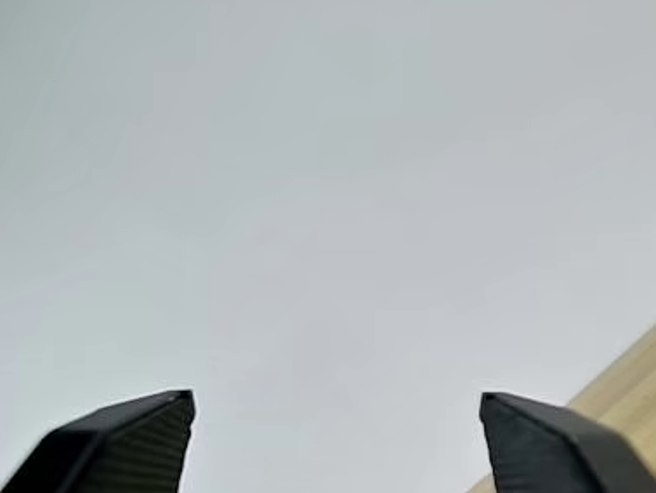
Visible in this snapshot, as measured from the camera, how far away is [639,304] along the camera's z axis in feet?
1.647

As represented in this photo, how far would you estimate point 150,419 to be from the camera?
77mm

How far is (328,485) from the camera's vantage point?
542 millimetres

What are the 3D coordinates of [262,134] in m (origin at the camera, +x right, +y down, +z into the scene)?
(-0.072, -0.120, 0.613)

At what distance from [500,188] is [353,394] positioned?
26.0cm

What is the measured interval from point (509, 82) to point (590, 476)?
55.1 centimetres

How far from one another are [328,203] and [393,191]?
70 millimetres

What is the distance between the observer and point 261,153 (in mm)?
610

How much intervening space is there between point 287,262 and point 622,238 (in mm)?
335

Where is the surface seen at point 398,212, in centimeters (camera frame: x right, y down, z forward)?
(7.4, -3.4, 56.5)

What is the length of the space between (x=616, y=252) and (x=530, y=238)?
0.080 m

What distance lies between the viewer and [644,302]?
1.646ft

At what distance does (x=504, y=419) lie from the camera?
0.085 metres

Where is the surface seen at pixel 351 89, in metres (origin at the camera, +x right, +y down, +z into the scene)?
(0.025, -0.162, 0.597)

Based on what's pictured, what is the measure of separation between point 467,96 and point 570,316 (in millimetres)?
243

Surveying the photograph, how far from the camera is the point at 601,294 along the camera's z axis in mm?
508

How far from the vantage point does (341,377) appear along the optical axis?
1.819 feet

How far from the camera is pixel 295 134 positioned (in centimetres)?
60.5
